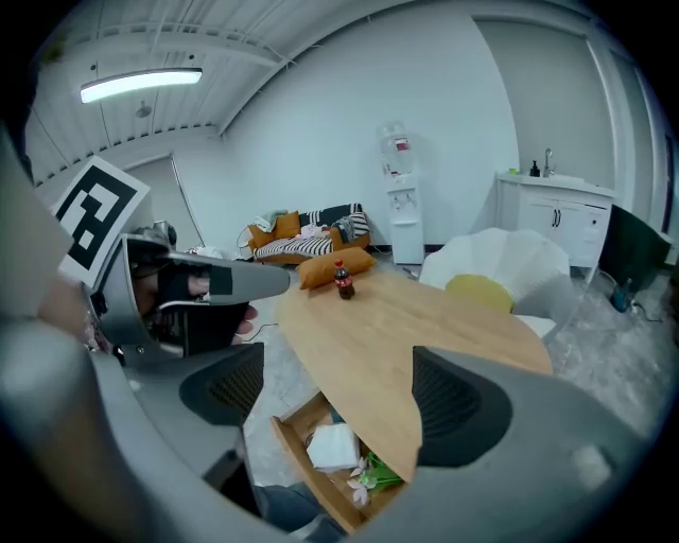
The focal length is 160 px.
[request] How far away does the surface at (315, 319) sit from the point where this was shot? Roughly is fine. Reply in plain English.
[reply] Its depth is about 55 cm.
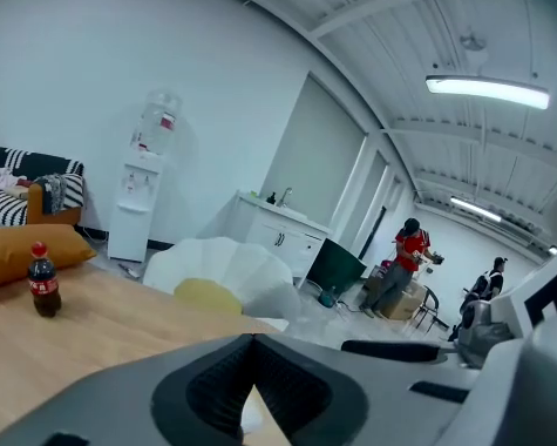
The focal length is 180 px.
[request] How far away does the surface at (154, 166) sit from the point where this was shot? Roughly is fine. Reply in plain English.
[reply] Its depth is about 102 cm.
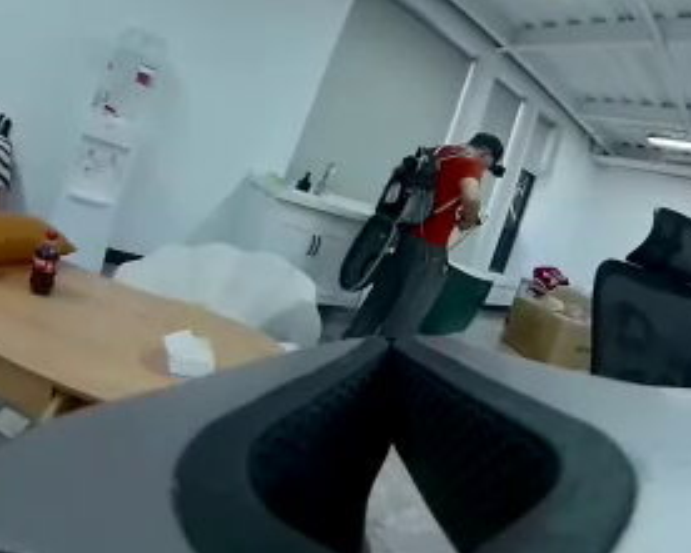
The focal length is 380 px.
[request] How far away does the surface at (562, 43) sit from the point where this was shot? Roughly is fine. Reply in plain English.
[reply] Its depth is about 242 cm.
